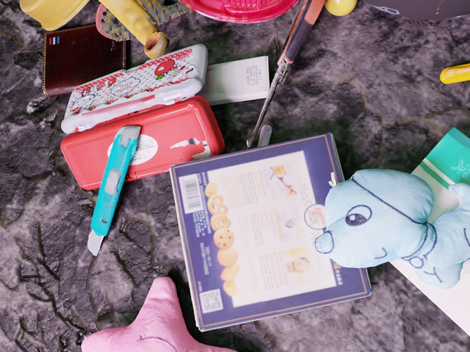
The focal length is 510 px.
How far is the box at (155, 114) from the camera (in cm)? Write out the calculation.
Edges: (61, 150), (209, 103)
Actual size across the line of sight ≈ 18.6 cm
Size in the image = sqrt((209 - 61)^2 + (150 - 103)^2) = 155 px
Distance from the camera = focal length * actual size / size in the image = 510 * 18.6 / 155 = 61.2 cm
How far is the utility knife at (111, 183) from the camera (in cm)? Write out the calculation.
Edges: (131, 125), (92, 254)
Actual size across the line of sight ≈ 15.9 cm
Size in the image = sqrt((131 - 92)^2 + (254 - 125)^2) = 135 px
Distance from the camera = focal length * actual size / size in the image = 510 * 15.9 / 135 = 60.1 cm
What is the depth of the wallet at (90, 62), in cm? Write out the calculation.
Edges: (42, 61), (128, 61)
Actual size across the line of sight ≈ 11.5 cm
Size in the image = 128 - 42 = 86 px
Distance from the camera = focal length * actual size / size in the image = 510 * 11.5 / 86 = 68.2 cm
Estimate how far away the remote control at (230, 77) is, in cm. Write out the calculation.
Edges: (199, 92), (270, 82)
Actual size across the line of sight ≈ 8.8 cm
Size in the image = sqrt((270 - 199)^2 + (92 - 82)^2) = 72 px
Distance from the camera = focal length * actual size / size in the image = 510 * 8.8 / 72 = 62.3 cm
